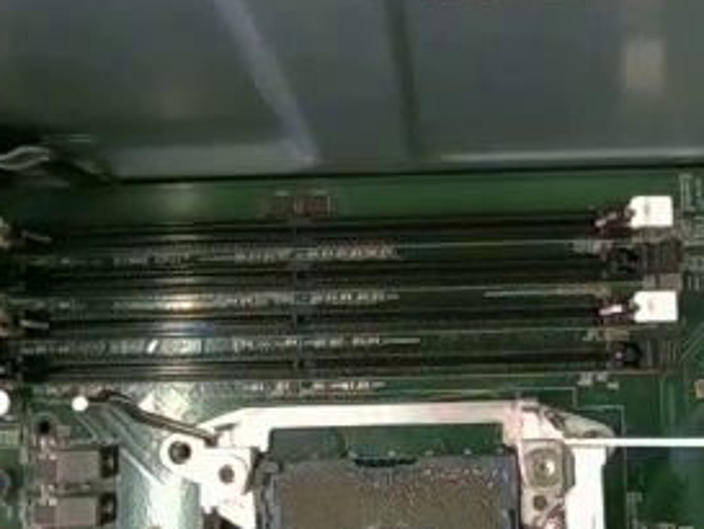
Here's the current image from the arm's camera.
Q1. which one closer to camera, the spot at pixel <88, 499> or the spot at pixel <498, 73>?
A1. The spot at pixel <498, 73>.

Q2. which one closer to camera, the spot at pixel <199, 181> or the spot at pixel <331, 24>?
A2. The spot at pixel <331, 24>.

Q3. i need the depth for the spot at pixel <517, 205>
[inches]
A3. 9.3 in.

